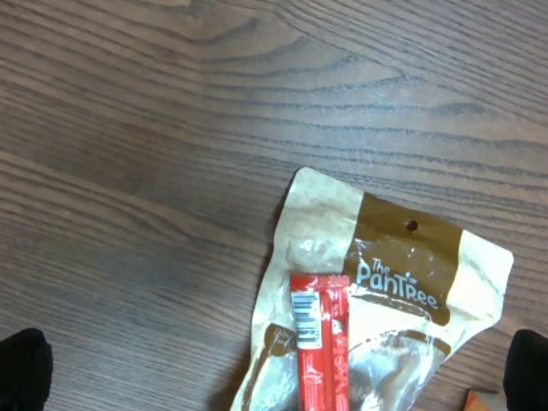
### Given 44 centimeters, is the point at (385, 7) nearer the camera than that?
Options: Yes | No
Yes

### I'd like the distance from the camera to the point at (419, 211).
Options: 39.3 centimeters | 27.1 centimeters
27.1 centimeters

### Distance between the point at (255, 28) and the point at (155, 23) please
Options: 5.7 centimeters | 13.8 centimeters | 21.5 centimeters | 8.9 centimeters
5.7 centimeters

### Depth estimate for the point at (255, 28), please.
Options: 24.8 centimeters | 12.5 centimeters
24.8 centimeters

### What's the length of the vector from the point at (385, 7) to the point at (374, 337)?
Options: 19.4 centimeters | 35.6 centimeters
19.4 centimeters

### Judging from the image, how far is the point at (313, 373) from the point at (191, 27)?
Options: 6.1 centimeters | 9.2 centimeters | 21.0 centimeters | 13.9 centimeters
21.0 centimeters

